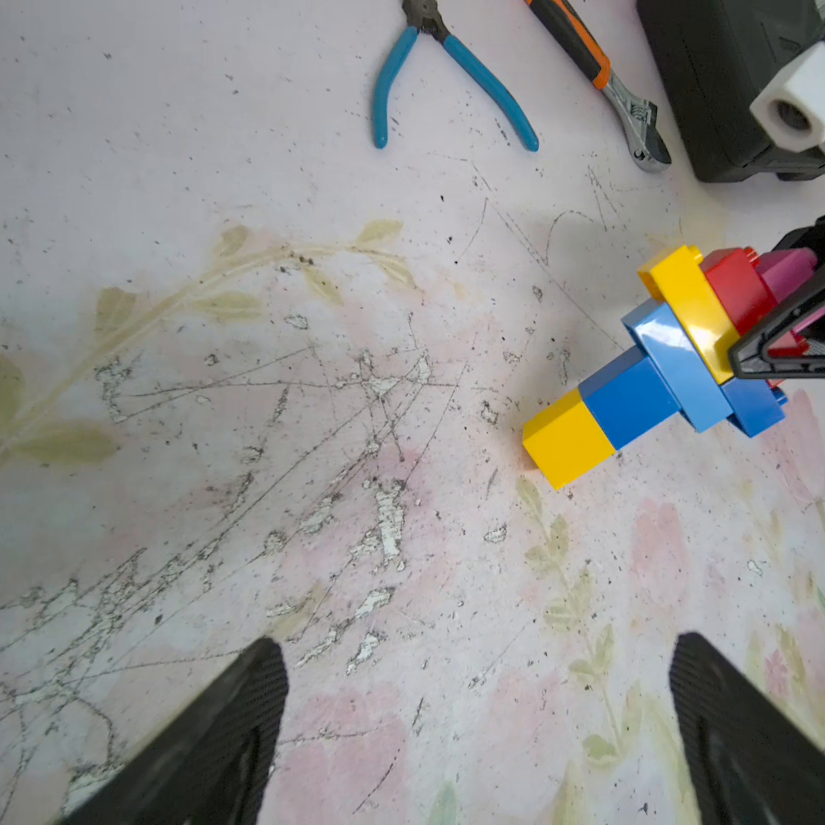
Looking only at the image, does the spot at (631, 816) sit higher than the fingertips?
No.
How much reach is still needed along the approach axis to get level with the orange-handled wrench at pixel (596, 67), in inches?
Still 14.9 in.
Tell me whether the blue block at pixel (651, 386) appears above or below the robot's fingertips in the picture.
The blue block at pixel (651, 386) appears above the robot's fingertips in the picture.
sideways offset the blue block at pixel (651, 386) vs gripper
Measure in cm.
Something like 8.5 cm to the right.
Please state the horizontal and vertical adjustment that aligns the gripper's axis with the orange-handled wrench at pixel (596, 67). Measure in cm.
Shift 9.4 cm to the right and 14.4 cm up.
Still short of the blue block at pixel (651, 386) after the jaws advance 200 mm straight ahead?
no
